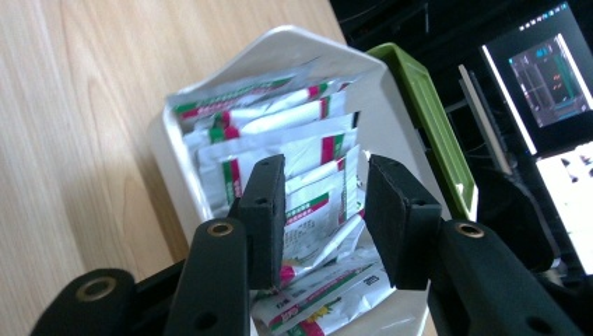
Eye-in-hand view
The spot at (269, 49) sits 12.9 cm from the camera.
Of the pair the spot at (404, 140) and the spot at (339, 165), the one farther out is the spot at (404, 140).
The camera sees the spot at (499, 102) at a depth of 148.6 cm.
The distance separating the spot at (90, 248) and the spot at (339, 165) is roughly 12.8 cm.
